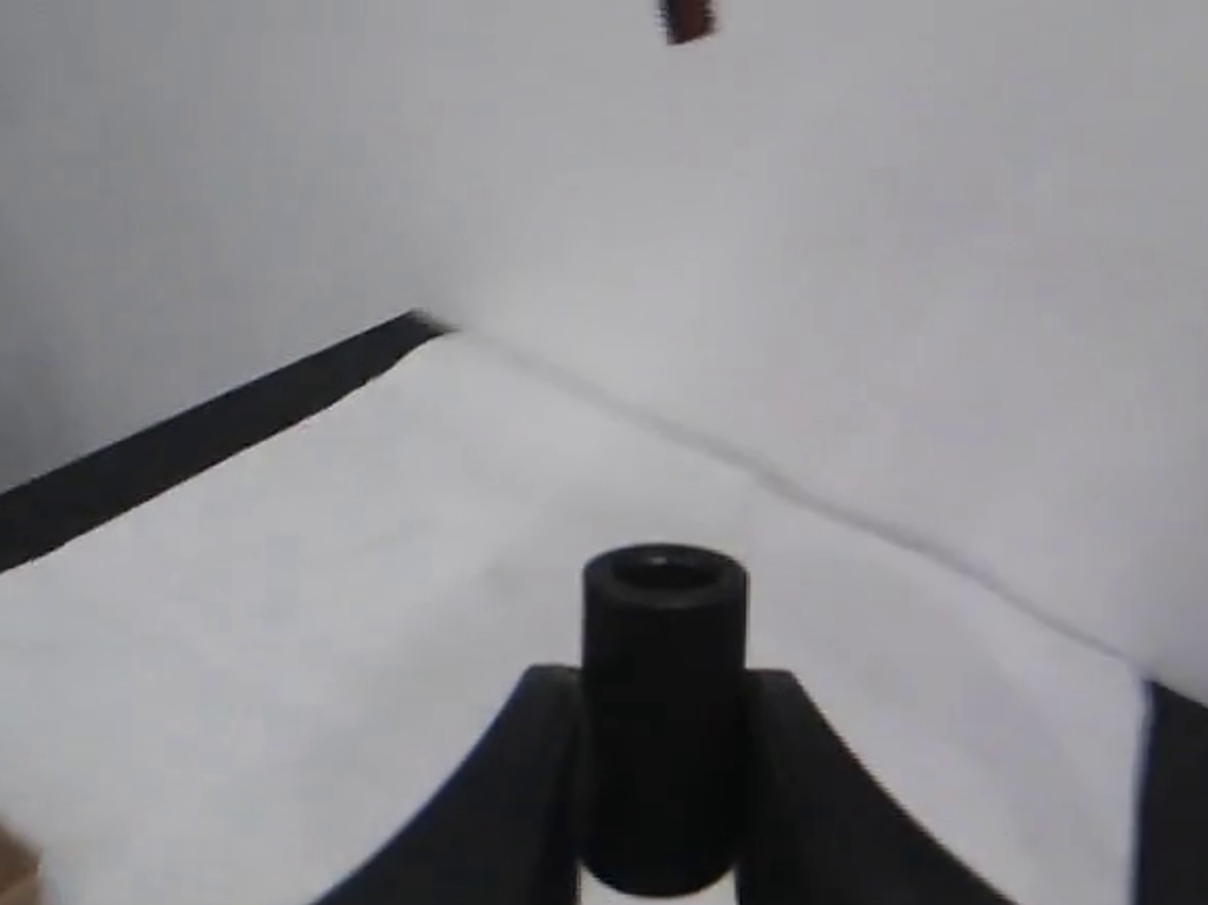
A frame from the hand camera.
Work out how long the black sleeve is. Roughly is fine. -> 0.04 meters
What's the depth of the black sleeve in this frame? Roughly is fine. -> 0.10 meters
